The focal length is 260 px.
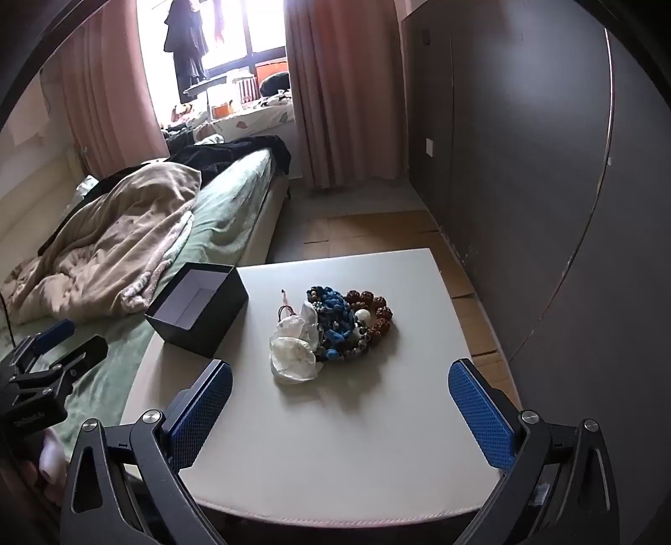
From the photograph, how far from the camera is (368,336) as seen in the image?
269 millimetres

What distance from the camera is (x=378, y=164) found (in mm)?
1543

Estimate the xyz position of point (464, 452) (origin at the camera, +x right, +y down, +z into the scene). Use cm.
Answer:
(11.6, 15.2, 18.4)

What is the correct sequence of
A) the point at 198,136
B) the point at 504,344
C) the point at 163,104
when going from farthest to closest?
the point at 163,104 → the point at 198,136 → the point at 504,344

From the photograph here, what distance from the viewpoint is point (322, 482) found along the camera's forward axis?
18.5 centimetres

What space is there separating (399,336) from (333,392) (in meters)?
0.10

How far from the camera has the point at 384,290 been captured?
345 mm

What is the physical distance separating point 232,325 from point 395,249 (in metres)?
0.93

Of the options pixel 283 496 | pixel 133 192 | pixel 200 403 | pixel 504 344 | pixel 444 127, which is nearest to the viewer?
pixel 200 403

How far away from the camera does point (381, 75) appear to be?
3.609 ft

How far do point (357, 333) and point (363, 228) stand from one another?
3.555 feet

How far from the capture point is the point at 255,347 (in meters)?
0.30

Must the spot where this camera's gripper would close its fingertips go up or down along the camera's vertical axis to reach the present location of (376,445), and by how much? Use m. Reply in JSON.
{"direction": "down", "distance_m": 0.109}

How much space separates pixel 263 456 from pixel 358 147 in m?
1.64

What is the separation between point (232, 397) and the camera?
0.26 metres

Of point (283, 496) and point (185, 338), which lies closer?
point (283, 496)

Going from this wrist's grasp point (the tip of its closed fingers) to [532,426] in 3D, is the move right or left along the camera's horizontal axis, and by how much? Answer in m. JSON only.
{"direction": "right", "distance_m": 0.060}

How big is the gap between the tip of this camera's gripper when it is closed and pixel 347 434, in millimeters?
135

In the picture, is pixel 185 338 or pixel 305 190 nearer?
pixel 185 338

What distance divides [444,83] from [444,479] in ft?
4.07

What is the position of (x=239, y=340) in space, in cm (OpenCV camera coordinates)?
(-12.9, 6.7, 31.4)

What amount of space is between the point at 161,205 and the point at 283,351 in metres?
0.60

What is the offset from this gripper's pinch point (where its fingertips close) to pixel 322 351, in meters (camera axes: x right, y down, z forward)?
(-0.018, 0.030, 0.137)

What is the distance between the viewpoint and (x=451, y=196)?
3.342ft

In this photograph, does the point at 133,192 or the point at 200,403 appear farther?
the point at 133,192

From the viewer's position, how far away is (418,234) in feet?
3.96

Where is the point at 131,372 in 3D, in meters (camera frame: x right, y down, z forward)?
(-0.314, 0.127, 0.283)
